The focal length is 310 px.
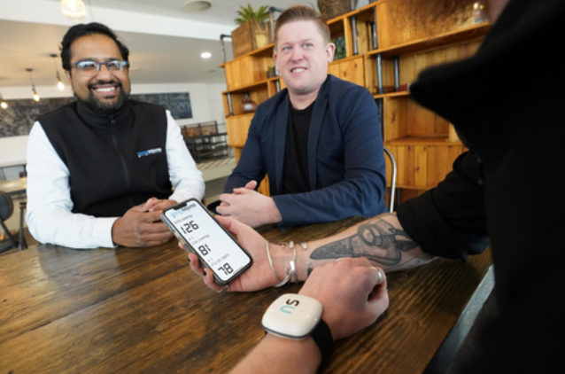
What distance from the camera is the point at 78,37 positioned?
1545mm

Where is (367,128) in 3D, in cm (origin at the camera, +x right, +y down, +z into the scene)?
(37, -25, 132)

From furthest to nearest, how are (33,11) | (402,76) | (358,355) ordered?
(33,11) > (402,76) > (358,355)

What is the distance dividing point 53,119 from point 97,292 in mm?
1137

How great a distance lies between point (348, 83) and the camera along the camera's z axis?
1478mm

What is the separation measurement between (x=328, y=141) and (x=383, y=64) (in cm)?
178

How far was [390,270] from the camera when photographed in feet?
2.25

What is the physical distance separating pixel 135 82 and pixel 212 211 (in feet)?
40.4

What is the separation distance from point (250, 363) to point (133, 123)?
5.23 feet

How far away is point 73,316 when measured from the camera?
2.06ft

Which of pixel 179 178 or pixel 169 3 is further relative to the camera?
pixel 169 3

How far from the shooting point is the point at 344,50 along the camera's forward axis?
298 cm

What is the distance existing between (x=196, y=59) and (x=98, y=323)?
8941 millimetres

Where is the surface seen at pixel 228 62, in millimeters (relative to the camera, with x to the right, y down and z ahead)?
(-777, -1776, 4359)

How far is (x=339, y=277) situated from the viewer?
53 centimetres

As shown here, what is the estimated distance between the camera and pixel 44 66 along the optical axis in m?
7.39

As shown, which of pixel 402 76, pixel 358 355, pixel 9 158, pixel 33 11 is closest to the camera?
pixel 358 355

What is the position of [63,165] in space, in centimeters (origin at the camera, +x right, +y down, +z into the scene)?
(-102, -10, 142)

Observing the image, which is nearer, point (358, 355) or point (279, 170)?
point (358, 355)

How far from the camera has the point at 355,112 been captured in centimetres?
135

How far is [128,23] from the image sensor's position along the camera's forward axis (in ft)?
16.6

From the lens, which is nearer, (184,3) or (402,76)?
(402,76)

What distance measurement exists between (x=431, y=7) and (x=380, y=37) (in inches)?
93.5
